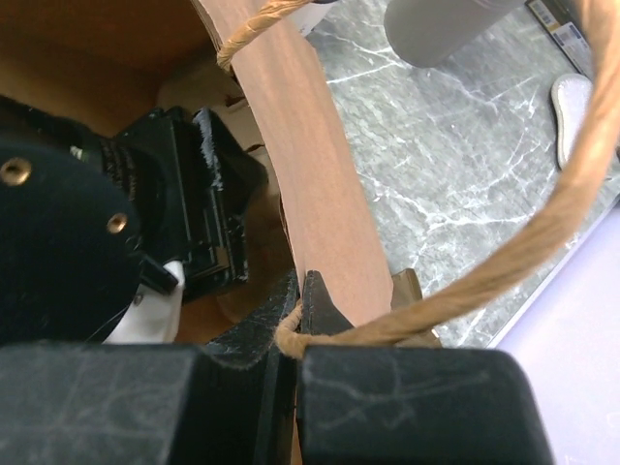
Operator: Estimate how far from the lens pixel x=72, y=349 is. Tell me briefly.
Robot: 3.4 cm or so.
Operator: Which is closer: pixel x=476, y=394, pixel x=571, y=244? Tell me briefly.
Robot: pixel x=476, y=394
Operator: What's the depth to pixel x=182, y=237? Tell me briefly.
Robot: Somewhere near 16.7 cm.
